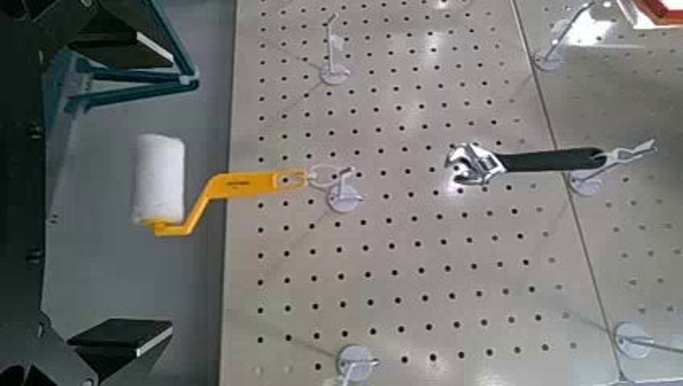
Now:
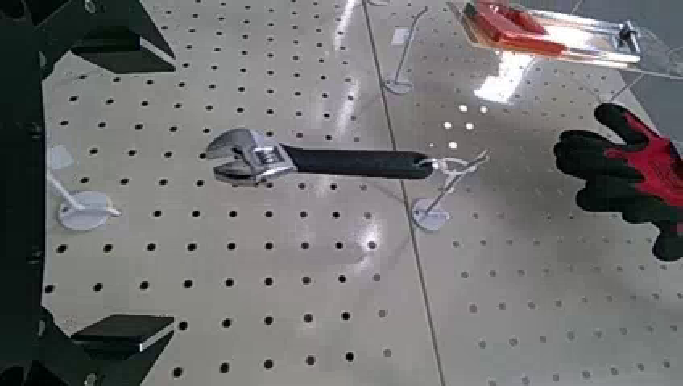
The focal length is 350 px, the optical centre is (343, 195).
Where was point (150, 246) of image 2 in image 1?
[388, 220]
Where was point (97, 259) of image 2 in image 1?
[360, 230]
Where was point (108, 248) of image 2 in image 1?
[363, 222]
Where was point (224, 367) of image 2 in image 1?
[451, 295]
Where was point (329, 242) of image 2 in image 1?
[506, 209]
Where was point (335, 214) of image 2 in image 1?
[508, 187]
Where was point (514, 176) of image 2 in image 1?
[664, 138]
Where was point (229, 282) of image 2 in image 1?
[443, 241]
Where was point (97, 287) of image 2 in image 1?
[365, 247]
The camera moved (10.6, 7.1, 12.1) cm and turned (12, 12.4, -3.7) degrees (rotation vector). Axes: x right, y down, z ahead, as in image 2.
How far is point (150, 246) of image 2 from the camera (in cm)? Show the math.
Same point in image 1: (388, 220)
Lens distortion: small
With the camera's turn undone = (388, 220) rotated by (-12, -12.4, 3.7) degrees = (308, 296)
Shift in x = 308 - 150 = 158 px
Pixels from centre = 308 - 343 = -35 px
Depth = (focal length * move right - pixels from centre * move ahead) / shift = (350 * 10.6 - (-35) * 12.1) / 158 = (3710 - (-423.5)) / 158 = 4133.5 / 158 = 26.2 cm
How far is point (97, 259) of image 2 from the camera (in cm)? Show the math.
Same point in image 1: (360, 230)
Lens distortion: small
With the camera's turn undone = (360, 230) rotated by (-12, -12.4, 3.7) degrees = (278, 307)
Shift in x = 278 - 97 = 181 px
Pixels from centre = 278 - 343 = -65 px
Depth = (focal length * move right - pixels from centre * move ahead) / shift = (350 * 10.6 - (-65) * 12.1) / 181 = (3710 - (-786.5)) / 181 = 4496.5 / 181 = 24.8 cm
